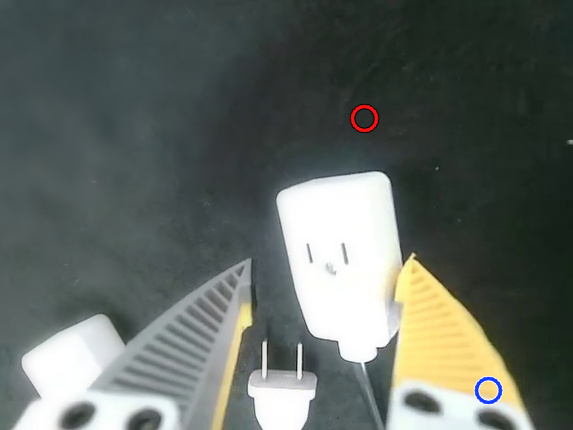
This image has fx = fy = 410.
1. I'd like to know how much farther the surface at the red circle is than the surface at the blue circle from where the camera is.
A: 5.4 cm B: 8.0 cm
A: 5.4 cm
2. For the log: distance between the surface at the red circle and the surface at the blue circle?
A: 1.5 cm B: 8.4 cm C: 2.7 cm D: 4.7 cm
B: 8.4 cm
